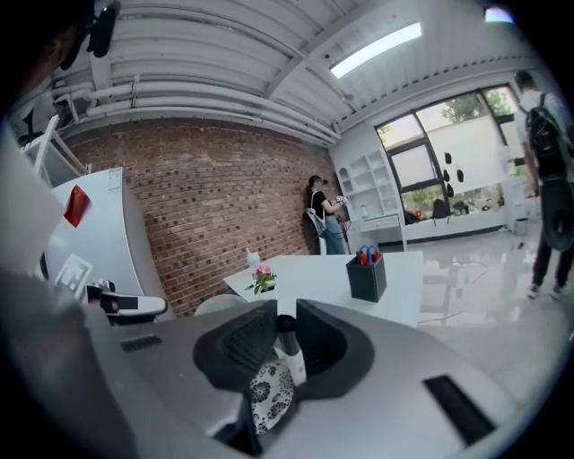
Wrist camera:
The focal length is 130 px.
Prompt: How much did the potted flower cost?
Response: The photo can't show what the potted flower cost.

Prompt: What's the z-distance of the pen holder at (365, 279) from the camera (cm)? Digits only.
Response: 34.0

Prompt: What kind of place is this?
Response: A bright indoor room, like a workspace

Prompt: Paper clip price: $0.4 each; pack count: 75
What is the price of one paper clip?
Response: $0.4 each

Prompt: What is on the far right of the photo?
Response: It's a person standing and wearing a dark backpack.

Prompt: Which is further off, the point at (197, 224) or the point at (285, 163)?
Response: point at (285, 163)

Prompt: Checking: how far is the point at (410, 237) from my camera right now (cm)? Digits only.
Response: 210.4

